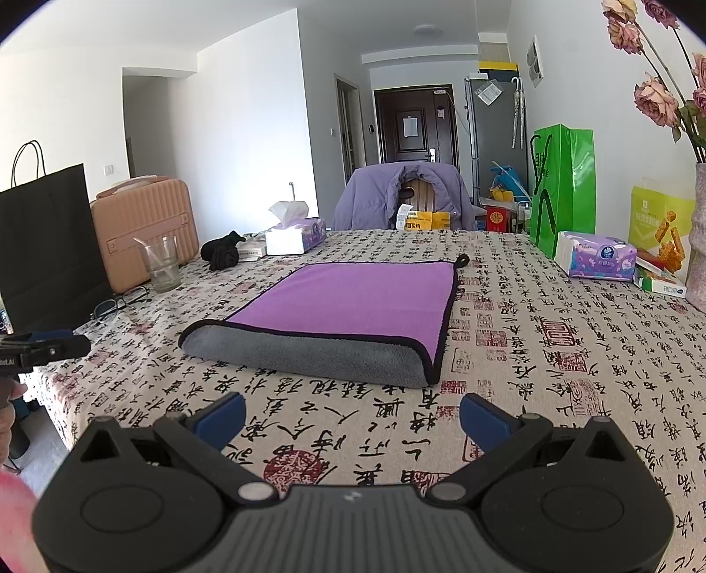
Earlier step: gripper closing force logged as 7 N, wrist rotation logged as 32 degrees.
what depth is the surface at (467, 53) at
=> Looks like 321.1 cm.
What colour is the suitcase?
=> Pinkish tan
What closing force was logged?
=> 7 N
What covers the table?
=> The table is covered by a beige cloth printed with black and red Chinese-style characters.
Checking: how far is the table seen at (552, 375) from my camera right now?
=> That's 26.2 cm.
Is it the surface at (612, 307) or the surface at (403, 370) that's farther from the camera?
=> The surface at (612, 307) is more distant.
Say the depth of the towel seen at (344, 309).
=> 42.8 cm, roughly.
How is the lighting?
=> The room is brightly and fairly evenly lit.
